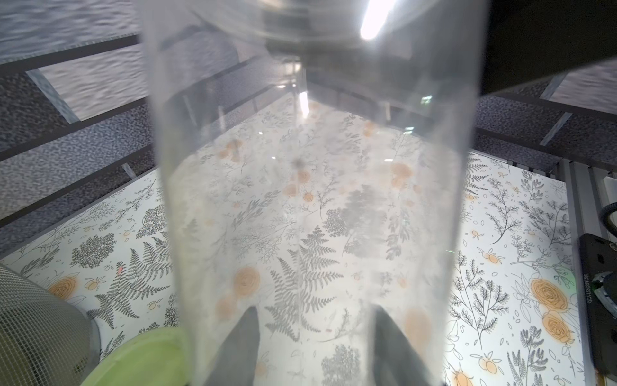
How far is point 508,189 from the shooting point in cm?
40.9

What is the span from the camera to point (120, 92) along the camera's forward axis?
1.337 ft

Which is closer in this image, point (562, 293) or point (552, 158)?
point (562, 293)

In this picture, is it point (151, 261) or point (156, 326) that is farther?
point (151, 261)

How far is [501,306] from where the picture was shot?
0.279 metres

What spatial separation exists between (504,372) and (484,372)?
0.072ft

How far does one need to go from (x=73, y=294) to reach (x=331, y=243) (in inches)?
14.14

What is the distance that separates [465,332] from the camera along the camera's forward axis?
10.28 inches

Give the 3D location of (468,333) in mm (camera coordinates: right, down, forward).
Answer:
(189, 160, 260)

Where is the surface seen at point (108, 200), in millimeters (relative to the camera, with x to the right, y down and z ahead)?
(-385, 15, 409)

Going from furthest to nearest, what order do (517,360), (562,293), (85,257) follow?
(85,257) > (562,293) > (517,360)

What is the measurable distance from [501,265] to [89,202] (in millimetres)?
731

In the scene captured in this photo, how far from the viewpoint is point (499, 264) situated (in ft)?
1.037

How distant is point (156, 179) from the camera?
0.445 meters

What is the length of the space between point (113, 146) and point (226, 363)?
1.757 feet

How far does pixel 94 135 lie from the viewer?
400 mm

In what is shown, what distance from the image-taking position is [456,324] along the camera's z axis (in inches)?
10.54
